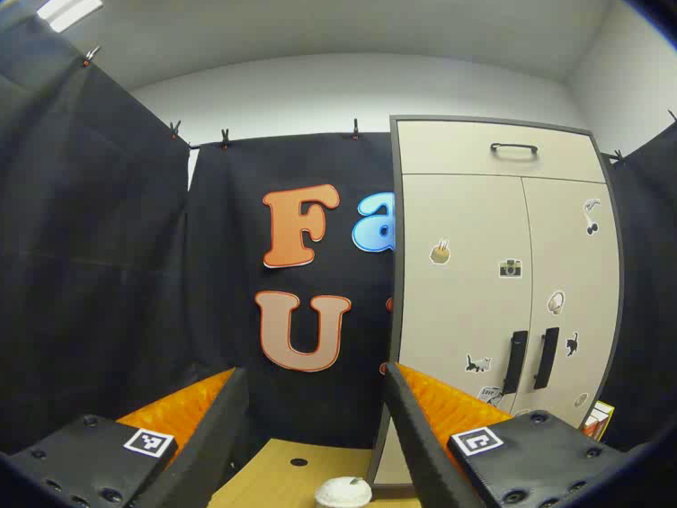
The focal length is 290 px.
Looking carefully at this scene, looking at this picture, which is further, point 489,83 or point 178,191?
point 489,83

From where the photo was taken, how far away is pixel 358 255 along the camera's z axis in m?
1.030

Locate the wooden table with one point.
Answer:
(278,495)

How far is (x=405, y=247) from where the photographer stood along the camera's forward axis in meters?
0.511

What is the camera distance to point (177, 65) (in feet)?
5.527

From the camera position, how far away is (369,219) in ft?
3.402

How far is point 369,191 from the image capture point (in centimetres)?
105.7

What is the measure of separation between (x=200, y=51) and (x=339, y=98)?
1333 millimetres

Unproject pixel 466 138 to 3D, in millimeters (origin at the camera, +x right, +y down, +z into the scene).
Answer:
(277, -272, 522)

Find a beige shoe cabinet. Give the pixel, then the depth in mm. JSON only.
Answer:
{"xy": [503, 288], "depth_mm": 460}

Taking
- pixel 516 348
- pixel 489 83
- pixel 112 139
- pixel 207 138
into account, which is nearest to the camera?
pixel 516 348

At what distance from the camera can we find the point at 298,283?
104.2 cm

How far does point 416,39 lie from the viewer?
5.185 ft

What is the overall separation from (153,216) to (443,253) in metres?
0.918

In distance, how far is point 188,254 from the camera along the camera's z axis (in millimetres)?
1032

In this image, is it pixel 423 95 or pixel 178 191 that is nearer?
pixel 178 191

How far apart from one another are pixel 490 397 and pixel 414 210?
17.47 inches

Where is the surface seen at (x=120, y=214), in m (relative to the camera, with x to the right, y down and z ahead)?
(-0.653, -0.126, 0.673)

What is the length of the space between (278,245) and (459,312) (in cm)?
75.4
